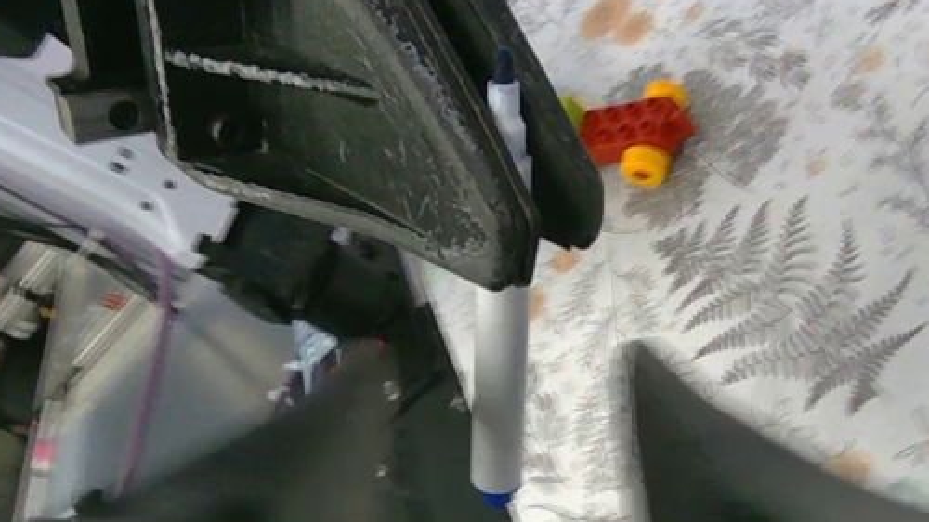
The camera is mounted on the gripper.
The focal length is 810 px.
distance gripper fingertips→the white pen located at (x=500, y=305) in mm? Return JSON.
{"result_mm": 27}
